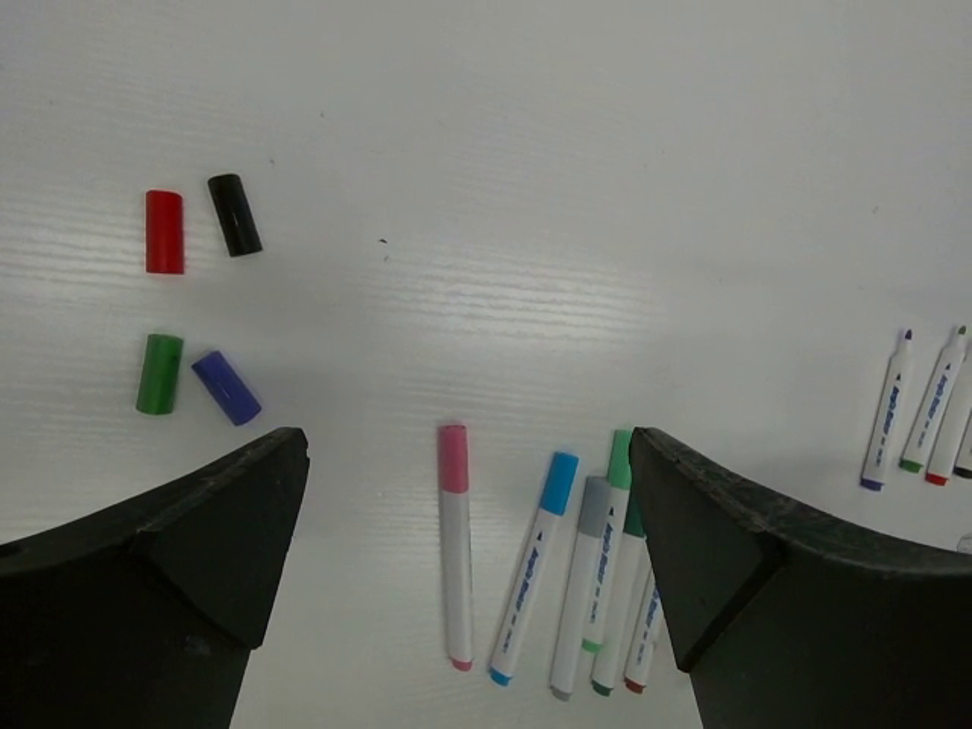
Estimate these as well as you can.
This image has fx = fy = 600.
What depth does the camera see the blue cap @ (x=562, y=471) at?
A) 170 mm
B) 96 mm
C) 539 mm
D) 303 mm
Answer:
D
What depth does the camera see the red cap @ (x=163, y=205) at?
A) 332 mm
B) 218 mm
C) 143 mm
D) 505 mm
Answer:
B
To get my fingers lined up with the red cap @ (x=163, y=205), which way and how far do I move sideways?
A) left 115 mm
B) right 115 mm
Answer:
A
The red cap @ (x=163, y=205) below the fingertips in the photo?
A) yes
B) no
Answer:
B
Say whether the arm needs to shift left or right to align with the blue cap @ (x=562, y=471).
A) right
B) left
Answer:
A
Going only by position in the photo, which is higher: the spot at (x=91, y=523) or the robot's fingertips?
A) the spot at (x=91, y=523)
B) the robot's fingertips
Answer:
B
